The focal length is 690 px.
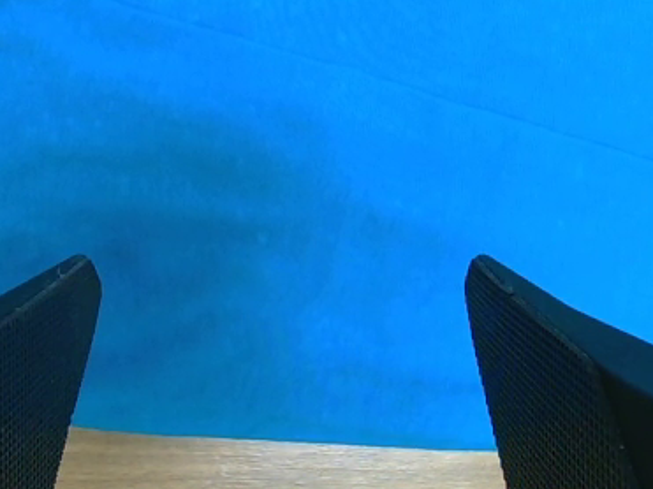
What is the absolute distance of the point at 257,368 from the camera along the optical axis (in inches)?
8.25

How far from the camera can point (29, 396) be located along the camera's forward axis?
0.374ft

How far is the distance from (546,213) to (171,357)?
130mm

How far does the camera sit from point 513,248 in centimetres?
23.1

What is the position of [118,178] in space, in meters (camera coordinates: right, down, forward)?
(-0.057, -0.018, 0.188)

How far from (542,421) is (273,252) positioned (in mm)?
113

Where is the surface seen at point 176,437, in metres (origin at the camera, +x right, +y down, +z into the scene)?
(-0.044, 0.056, 0.205)

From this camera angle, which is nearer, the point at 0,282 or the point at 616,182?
the point at 0,282

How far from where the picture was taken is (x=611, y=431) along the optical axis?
82 millimetres

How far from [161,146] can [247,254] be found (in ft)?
0.131

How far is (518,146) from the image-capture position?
0.742 ft

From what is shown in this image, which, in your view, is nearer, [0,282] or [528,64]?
[0,282]

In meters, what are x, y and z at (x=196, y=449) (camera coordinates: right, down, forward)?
(-0.039, 0.060, 0.207)

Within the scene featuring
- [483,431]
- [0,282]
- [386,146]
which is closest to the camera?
[0,282]

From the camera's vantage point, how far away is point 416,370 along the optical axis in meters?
0.227

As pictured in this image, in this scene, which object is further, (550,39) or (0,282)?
(550,39)

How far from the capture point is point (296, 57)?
0.199 meters

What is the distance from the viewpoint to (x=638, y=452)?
7.6cm

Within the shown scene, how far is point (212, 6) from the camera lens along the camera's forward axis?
7.44 inches

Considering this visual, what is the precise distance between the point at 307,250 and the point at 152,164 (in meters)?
0.052

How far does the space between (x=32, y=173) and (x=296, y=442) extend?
0.366 feet

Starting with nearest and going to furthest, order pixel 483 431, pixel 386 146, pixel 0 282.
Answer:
pixel 0 282
pixel 386 146
pixel 483 431

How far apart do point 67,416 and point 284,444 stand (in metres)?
0.095
